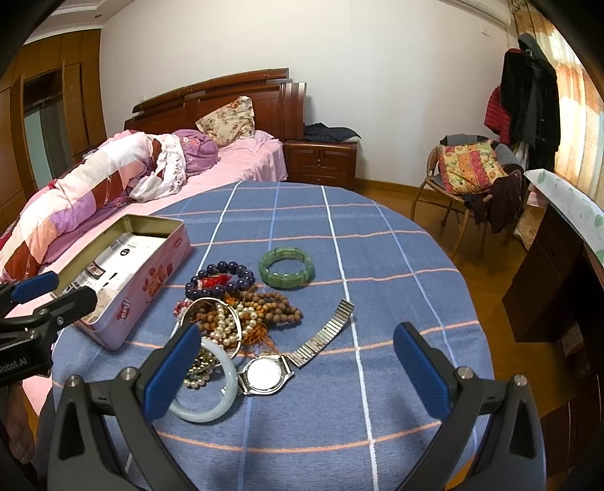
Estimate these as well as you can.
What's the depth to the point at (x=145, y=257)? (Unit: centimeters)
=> About 30.6 cm
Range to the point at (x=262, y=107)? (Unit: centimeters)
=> About 152.5 cm
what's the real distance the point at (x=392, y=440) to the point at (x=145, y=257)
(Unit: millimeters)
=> About 381 mm
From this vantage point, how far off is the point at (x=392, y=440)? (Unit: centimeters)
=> About 12.1 cm
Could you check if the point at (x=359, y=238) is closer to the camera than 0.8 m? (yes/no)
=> Yes
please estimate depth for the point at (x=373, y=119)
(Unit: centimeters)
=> About 162.1 cm
